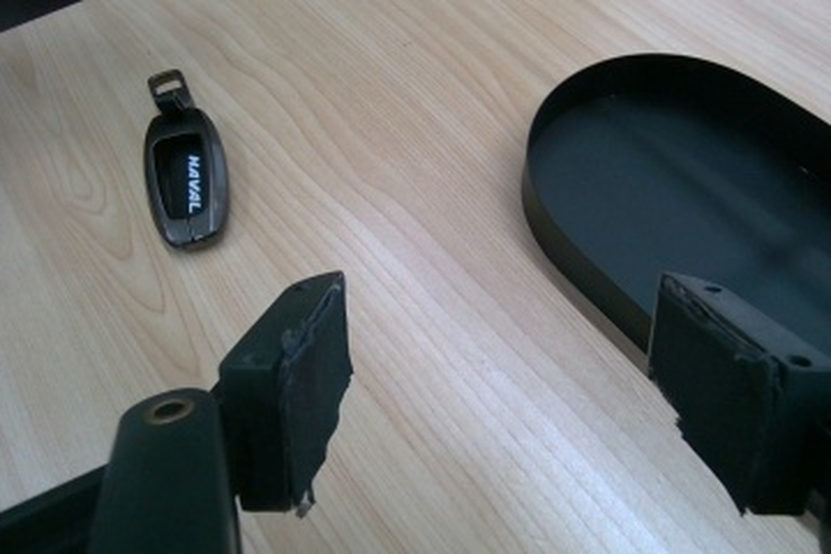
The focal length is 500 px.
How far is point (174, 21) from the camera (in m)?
0.340
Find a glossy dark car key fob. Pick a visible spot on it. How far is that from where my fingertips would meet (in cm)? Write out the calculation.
Where the fingertips would meet: at (495, 315), depth ≈ 11.2 cm
Glossy dark car key fob: at (185, 178), depth ≈ 26.8 cm
Ahead = object depth − fingertip depth = 26.8 − 11.2 = 15.6 cm
Right of the fingertips ≈ -15.4 cm
Down from the fingertips ≈ -6.2 cm
Straight-line distance = √(ahead² + right² + down²) = √(15.6² + (-15.4)² + (-6.2)²) = 22.8 cm
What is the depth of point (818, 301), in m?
0.245
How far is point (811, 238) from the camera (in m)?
0.261
